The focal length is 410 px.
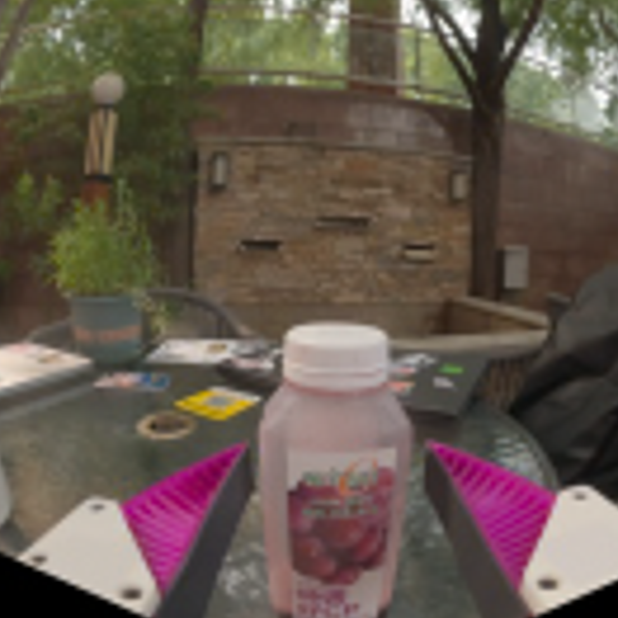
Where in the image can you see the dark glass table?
[96, 459]

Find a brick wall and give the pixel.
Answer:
[332,209]

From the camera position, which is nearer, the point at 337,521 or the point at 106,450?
the point at 337,521

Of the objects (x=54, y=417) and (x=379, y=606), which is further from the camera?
(x=54, y=417)

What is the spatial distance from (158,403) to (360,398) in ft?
1.324

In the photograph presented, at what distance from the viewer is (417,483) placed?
0.310 meters

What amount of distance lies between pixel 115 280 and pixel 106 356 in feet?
0.423

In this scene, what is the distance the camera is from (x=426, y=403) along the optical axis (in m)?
0.432

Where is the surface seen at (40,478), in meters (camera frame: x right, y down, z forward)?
(-0.238, 0.151, 0.278)

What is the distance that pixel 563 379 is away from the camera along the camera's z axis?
49.7cm

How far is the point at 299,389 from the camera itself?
6.18 inches

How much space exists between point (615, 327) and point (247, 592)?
1.737ft

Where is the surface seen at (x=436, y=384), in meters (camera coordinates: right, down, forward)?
(0.154, 0.094, 0.483)

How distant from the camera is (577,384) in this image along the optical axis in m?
0.475

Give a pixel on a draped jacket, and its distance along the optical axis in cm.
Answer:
[606,375], 44.3 cm

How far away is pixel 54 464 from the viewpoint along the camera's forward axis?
0.306 meters

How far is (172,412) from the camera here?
46.5 centimetres

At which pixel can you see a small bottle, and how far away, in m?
[337,478], 0.151 m

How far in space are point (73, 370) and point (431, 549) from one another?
20.88 inches

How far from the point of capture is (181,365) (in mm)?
656

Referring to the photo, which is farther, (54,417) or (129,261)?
(129,261)
